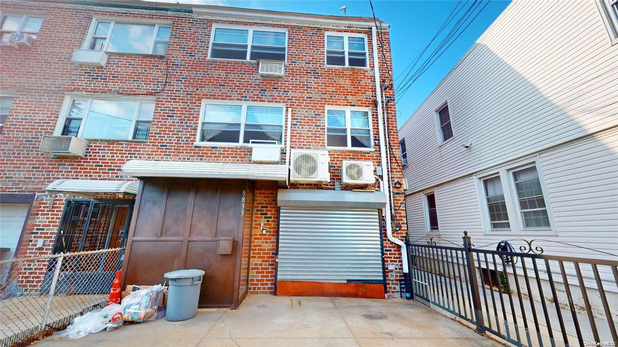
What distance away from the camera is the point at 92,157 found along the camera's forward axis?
5727 millimetres

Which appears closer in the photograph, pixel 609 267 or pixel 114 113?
pixel 609 267

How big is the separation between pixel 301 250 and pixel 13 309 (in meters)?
5.51

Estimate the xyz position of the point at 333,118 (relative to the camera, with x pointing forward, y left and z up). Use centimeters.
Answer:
(658, -71, 158)

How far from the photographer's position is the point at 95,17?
6906mm

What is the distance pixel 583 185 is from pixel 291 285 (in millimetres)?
6498

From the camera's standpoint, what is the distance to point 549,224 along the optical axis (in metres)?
5.28

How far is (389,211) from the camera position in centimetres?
575

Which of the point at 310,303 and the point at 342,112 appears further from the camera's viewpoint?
the point at 342,112

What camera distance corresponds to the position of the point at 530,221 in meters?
5.72

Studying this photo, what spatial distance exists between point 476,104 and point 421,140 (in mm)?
3093

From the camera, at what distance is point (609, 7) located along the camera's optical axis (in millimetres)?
4664

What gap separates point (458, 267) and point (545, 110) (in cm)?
483

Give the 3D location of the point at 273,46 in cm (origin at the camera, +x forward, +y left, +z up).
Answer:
(710, 110, 396)

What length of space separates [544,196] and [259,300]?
6.99 m

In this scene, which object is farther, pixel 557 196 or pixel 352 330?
pixel 557 196

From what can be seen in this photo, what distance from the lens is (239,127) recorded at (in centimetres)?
632

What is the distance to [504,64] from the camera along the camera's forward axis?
21.6ft

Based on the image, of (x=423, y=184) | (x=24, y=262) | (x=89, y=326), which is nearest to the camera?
(x=89, y=326)

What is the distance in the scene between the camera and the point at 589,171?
183 inches

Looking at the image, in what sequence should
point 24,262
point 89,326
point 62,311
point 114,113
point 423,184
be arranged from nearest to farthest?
point 89,326
point 62,311
point 24,262
point 114,113
point 423,184

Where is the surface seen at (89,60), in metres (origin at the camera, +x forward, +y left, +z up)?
(6.29, 6.03, 3.11)

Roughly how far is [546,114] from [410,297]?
17.7 feet
